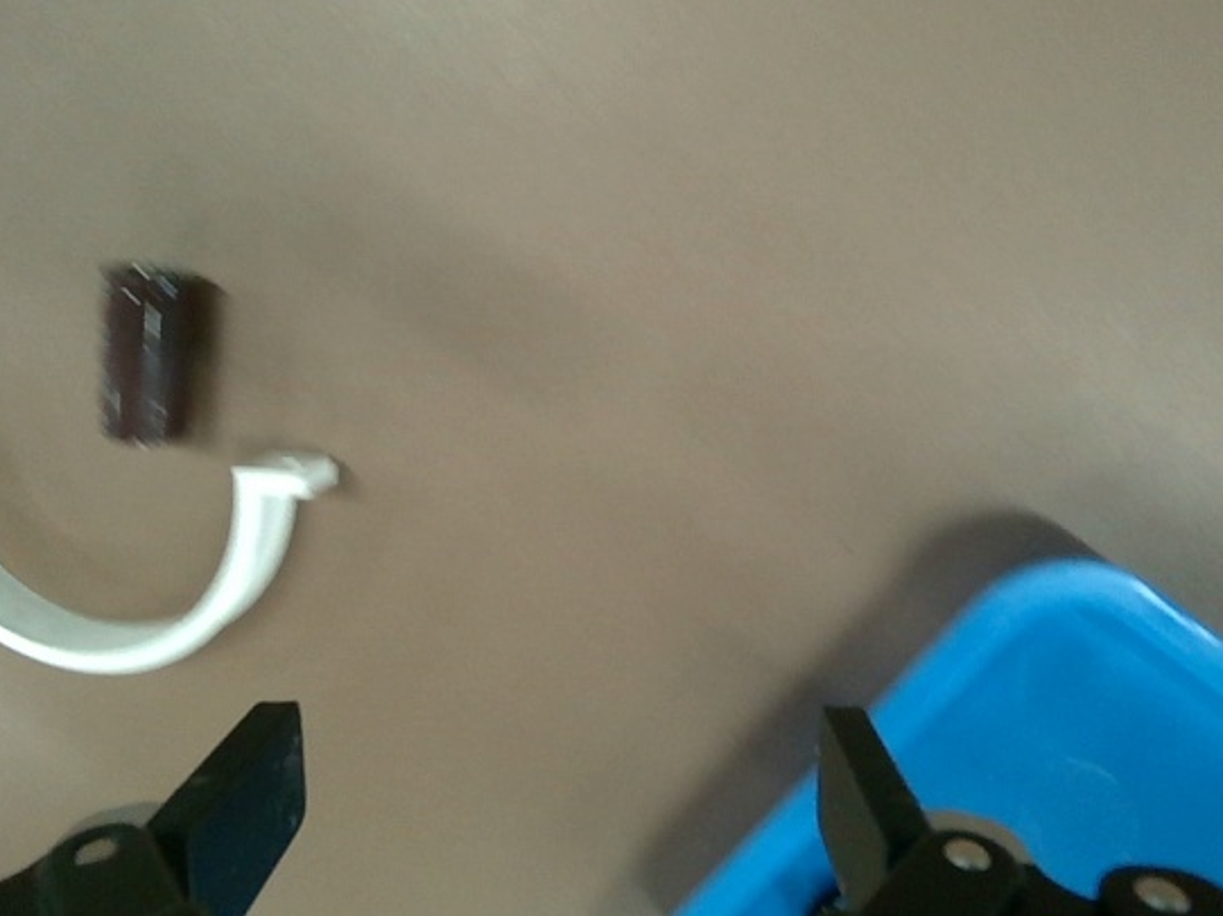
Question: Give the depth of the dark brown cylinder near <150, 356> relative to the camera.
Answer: Roughly 30.8 cm

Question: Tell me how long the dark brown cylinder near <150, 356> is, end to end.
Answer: Roughly 6.3 cm

